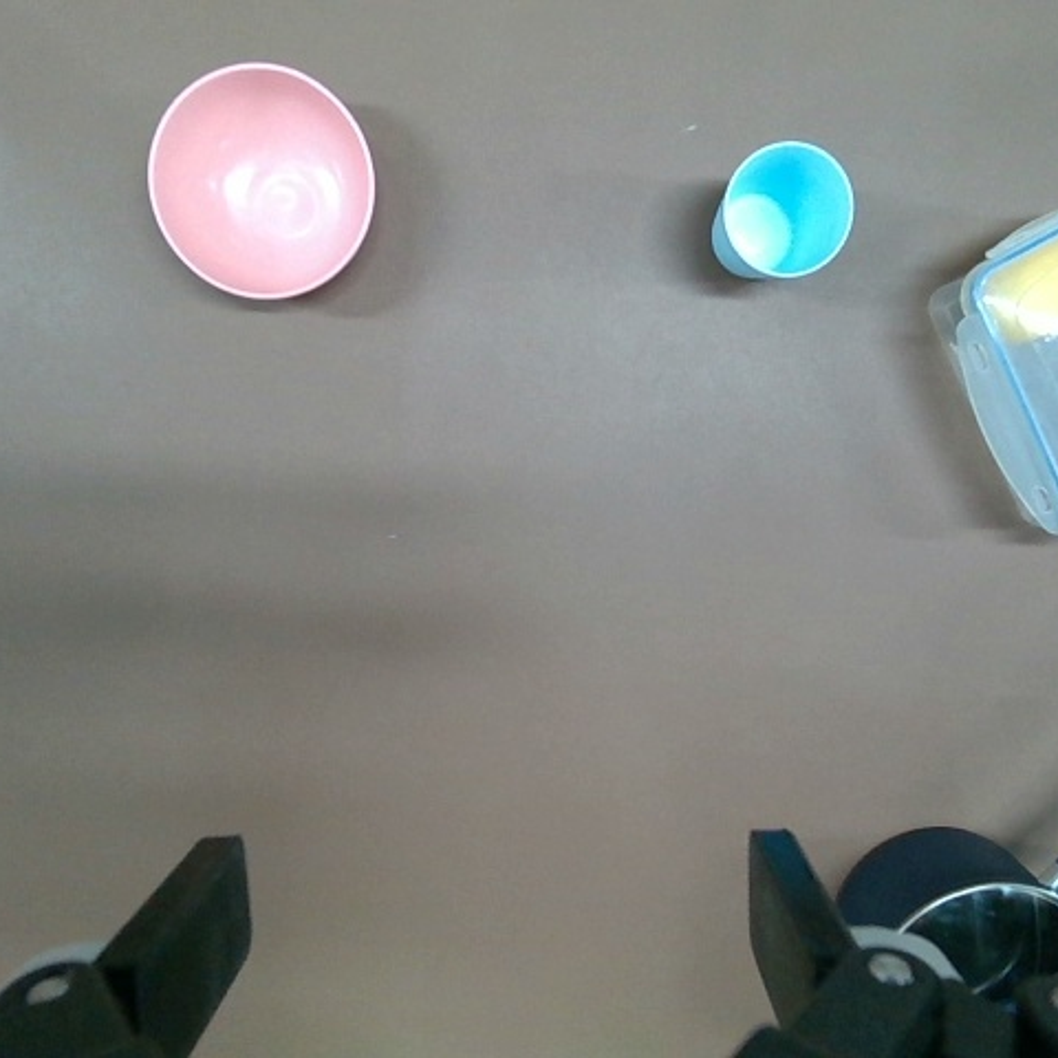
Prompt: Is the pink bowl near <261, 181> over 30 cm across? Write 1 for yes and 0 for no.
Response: 0

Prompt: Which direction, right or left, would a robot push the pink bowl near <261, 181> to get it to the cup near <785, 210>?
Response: right

